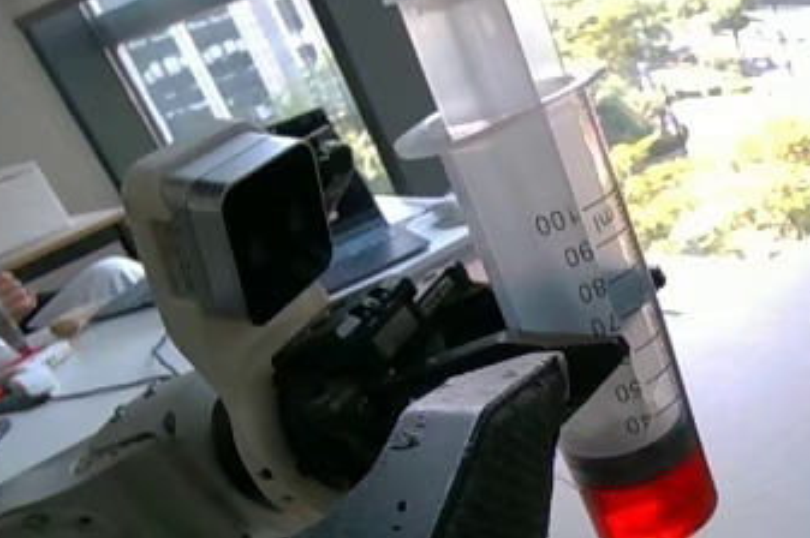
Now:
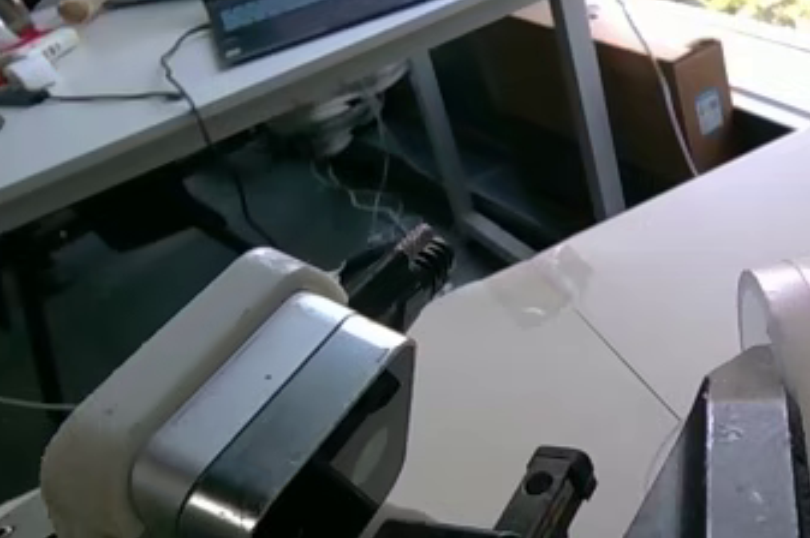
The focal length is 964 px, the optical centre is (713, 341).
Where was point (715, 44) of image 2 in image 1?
hidden
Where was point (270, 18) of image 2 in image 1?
hidden
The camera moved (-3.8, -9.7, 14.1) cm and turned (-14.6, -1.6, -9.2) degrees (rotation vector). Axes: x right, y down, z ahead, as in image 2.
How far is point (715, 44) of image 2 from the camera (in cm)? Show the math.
In image 1: hidden, so can't triangulate
Depth ≈ 117.5 cm
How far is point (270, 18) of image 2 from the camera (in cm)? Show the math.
In image 1: hidden, so can't triangulate
Depth ≈ 101.1 cm
